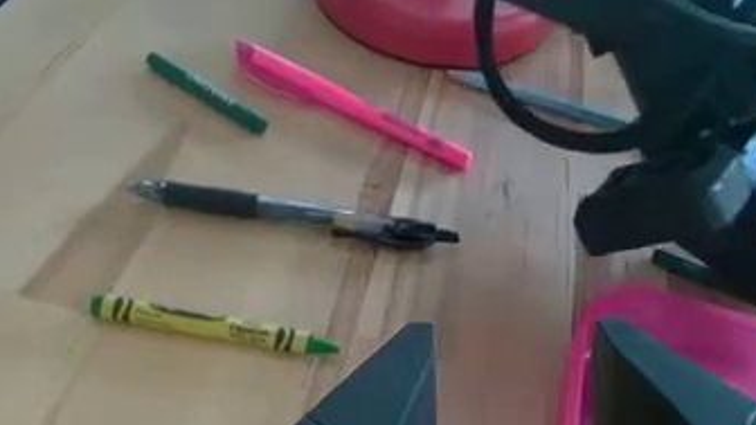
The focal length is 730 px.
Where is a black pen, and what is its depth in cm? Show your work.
Pixel: (399, 232)
Opposite edges: (131, 188), (457, 242)
Size in pixels = √((457 − 131)² + (242 − 188)²) = 330 px
Actual size ≈ 14.1 cm
Distance from the camera = focal length × actual size ÷ size in pixels = 730 × 14.1 ÷ 330 = 31.2 cm
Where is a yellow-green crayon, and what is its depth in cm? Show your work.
Pixel: (109, 309)
Opposite edges: (88, 304), (339, 347)
Size in pixels = √((339 − 88)² + (347 − 304)²) = 255 px
Actual size ≈ 9.4 cm
Distance from the camera = focal length × actual size ÷ size in pixels = 730 × 9.4 ÷ 255 = 26.9 cm
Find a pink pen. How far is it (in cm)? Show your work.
Pixel: (280, 75)
Opposite edges: (236, 53), (466, 166)
Size in pixels = √((466 − 236)² + (166 − 53)²) = 256 px
Actual size ≈ 13.2 cm
Distance from the camera = focal length × actual size ÷ size in pixels = 730 × 13.2 ÷ 256 = 37.6 cm
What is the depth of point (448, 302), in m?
0.304
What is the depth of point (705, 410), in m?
0.074
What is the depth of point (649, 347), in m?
0.092
